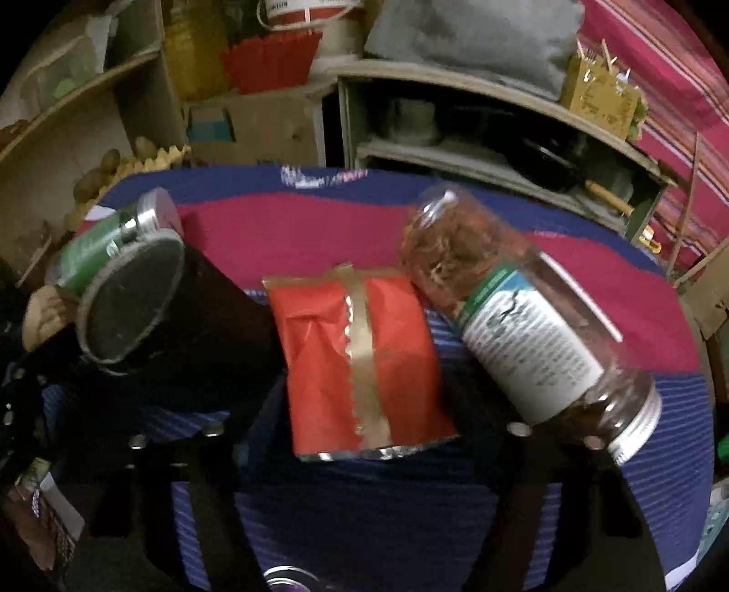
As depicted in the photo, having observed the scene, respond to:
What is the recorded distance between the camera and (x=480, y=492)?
0.310ft

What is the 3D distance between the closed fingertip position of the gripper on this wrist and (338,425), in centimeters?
3.7

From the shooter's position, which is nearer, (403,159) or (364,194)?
(364,194)

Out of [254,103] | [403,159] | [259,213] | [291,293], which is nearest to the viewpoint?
[291,293]

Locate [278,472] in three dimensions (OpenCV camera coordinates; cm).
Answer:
(-3.8, 7.5, 10.2)

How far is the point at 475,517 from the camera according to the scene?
87 mm

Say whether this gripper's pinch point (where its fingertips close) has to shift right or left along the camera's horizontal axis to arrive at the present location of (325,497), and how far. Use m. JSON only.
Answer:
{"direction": "left", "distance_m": 0.018}

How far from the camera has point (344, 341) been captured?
12.0 cm

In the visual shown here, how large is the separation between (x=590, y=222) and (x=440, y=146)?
0.51 m

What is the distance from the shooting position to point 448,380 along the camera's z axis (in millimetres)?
105

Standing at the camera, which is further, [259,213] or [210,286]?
[259,213]

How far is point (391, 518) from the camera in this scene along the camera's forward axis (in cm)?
9.0

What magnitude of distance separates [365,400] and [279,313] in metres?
0.06

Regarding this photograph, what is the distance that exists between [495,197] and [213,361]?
0.717 feet

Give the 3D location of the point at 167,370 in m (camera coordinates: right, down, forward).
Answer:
(-0.063, 0.022, 0.071)

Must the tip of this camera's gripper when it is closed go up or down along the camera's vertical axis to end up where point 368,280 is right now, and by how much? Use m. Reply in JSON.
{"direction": "up", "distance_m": 0.046}

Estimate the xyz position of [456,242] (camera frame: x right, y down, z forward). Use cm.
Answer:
(4.0, -2.5, 11.7)

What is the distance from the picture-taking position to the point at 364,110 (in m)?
0.54

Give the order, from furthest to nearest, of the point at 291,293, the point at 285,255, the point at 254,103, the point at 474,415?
the point at 254,103 → the point at 285,255 → the point at 291,293 → the point at 474,415

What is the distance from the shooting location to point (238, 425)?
7.2cm

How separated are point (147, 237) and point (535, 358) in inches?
6.27

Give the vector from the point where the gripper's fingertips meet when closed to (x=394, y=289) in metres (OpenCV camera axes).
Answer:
(0.013, -0.041, 0.010)

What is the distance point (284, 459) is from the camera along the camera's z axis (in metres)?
0.10

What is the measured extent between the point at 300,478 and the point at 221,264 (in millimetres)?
141

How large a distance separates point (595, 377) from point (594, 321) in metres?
0.02

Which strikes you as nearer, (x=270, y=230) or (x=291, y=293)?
(x=291, y=293)

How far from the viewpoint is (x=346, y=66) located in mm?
424
